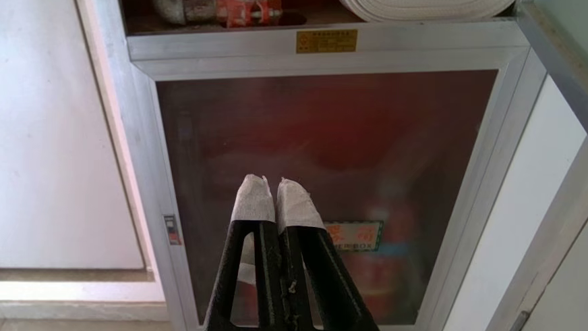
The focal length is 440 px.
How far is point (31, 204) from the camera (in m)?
1.199
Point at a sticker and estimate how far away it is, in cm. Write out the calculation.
Position in the image: (316, 40)
Edges: (297, 42), (356, 39)
Apparent size = √((356 - 297)² + (42 - 39)²) = 59 px
Actual size ≈ 9.0 cm
Depth = focal length × actual size / apparent size = 440 × 9.0 / 59 = 67.1 cm
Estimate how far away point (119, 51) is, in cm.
70.0
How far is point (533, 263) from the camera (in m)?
0.705
